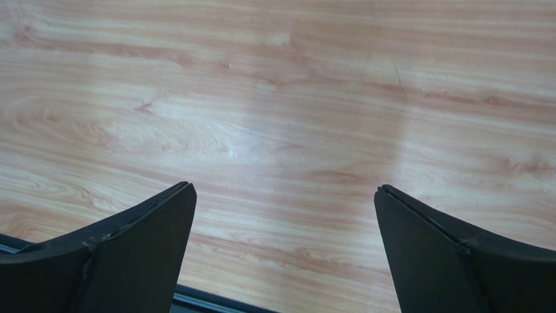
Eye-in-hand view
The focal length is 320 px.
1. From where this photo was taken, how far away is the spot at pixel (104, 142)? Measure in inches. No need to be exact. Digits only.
15
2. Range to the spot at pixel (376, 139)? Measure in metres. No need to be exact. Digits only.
0.31
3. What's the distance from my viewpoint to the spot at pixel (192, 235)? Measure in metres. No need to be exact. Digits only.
0.37
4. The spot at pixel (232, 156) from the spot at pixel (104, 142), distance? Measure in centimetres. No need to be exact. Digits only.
17
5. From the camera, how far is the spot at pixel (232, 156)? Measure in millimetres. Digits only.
349
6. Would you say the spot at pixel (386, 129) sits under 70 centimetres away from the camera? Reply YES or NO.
YES
